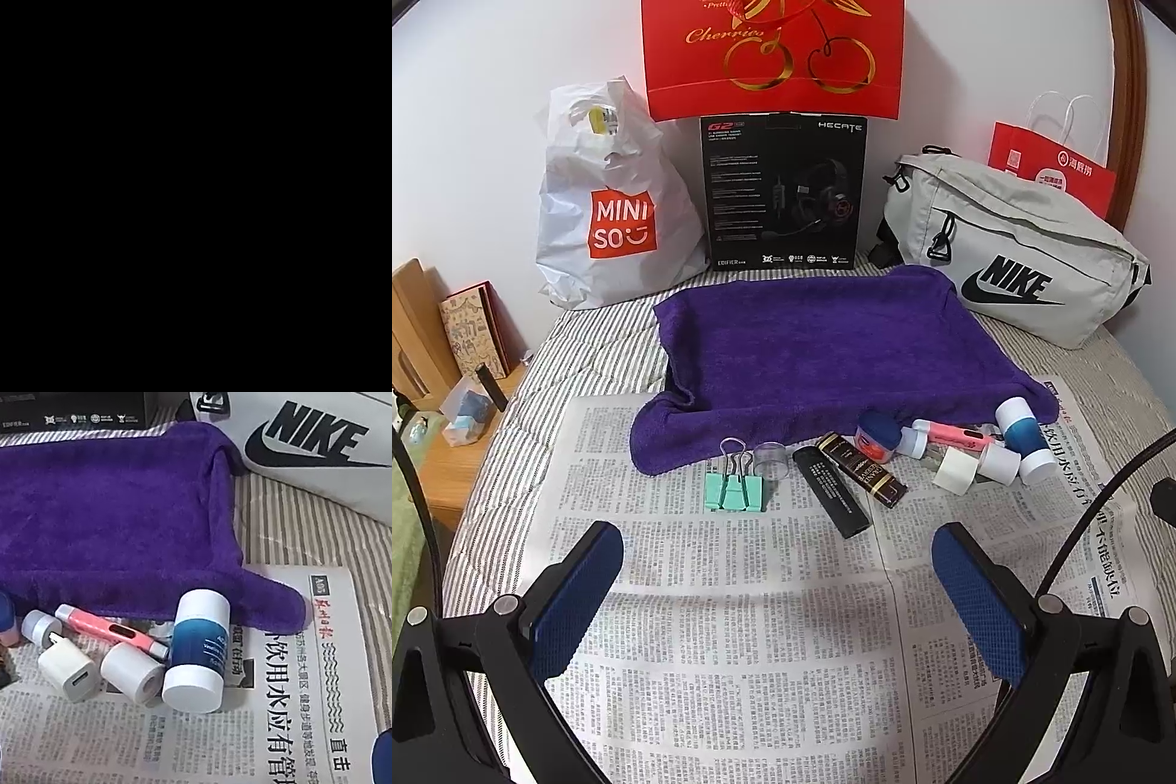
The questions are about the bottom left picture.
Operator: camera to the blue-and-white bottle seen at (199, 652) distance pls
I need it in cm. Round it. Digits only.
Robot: 26
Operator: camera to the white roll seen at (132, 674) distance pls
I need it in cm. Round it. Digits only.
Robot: 26
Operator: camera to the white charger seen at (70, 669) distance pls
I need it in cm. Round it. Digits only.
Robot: 26
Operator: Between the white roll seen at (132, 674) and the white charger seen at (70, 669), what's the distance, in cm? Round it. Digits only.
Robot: 4
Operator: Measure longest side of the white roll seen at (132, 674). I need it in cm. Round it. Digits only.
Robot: 4
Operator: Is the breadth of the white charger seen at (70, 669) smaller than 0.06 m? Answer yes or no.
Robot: yes
